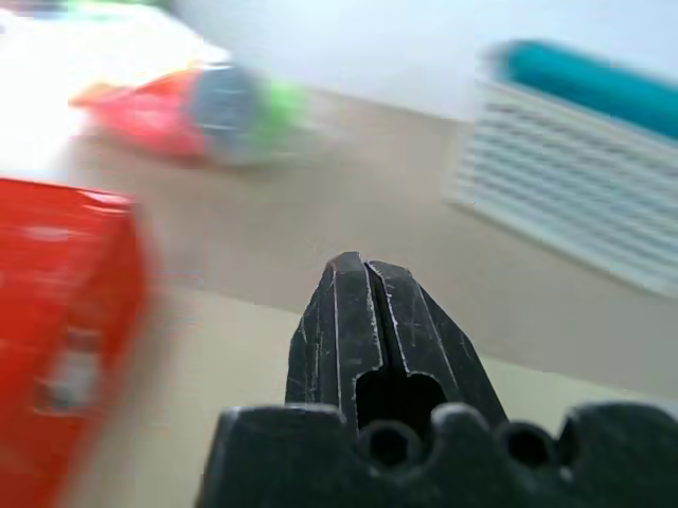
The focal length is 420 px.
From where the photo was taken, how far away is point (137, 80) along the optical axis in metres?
0.354

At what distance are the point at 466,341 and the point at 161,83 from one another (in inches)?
14.45

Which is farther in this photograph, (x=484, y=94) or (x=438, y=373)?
(x=484, y=94)

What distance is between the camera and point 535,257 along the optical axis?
350 mm

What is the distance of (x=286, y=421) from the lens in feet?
0.185

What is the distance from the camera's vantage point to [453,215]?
1.268 feet

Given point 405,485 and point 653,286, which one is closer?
point 405,485

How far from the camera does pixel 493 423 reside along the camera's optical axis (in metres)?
0.065

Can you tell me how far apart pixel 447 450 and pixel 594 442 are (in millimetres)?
19

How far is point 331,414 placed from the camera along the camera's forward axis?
5.8 centimetres

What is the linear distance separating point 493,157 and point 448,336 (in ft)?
0.969

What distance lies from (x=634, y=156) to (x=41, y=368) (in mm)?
364

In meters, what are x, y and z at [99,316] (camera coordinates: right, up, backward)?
(-0.122, -0.033, -0.216)

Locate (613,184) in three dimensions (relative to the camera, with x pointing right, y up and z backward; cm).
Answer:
(20.0, 5.0, -29.4)

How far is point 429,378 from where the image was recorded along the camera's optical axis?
0.200 ft

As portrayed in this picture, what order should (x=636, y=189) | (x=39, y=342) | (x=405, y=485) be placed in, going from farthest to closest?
(x=636, y=189)
(x=39, y=342)
(x=405, y=485)

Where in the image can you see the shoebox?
(53, 318)

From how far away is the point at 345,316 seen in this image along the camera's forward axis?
69mm
